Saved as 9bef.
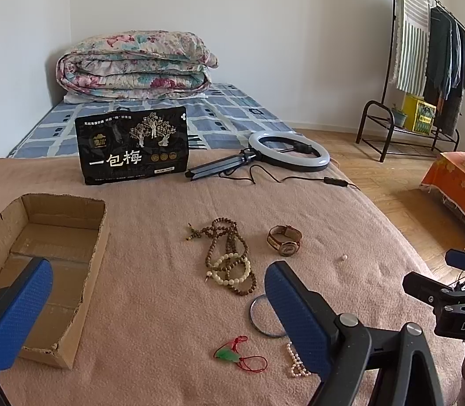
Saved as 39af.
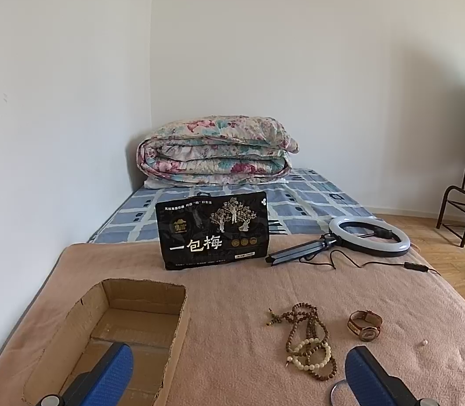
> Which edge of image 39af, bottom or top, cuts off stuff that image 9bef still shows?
bottom
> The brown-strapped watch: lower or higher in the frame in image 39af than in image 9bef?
lower
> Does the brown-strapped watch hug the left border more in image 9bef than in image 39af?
yes
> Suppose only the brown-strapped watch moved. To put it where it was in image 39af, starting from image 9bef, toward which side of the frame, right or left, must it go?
right
